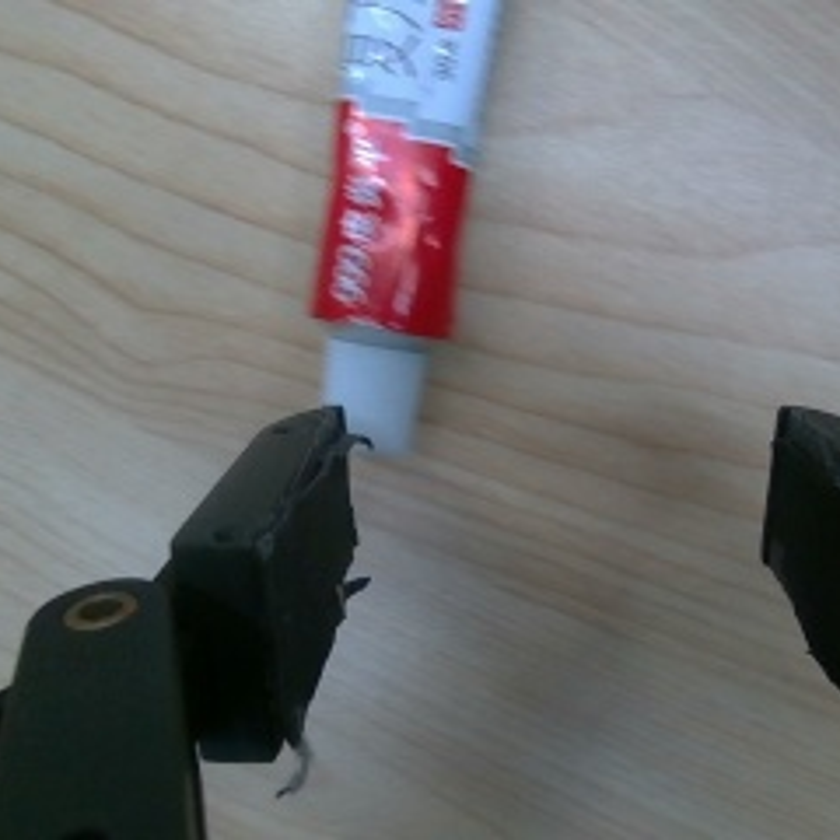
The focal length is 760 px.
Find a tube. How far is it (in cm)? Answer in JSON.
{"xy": [421, 43], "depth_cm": 10.0}
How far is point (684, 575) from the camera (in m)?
0.130
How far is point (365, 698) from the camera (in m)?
0.136
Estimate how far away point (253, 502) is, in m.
0.072
